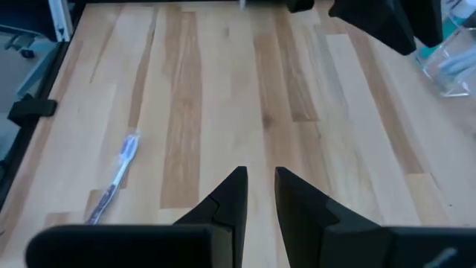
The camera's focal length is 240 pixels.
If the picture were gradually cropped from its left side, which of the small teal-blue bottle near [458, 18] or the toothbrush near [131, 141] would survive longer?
the small teal-blue bottle
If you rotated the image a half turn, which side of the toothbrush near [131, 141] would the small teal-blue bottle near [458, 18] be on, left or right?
left
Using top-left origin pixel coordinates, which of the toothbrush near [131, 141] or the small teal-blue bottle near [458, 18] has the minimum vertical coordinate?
the small teal-blue bottle
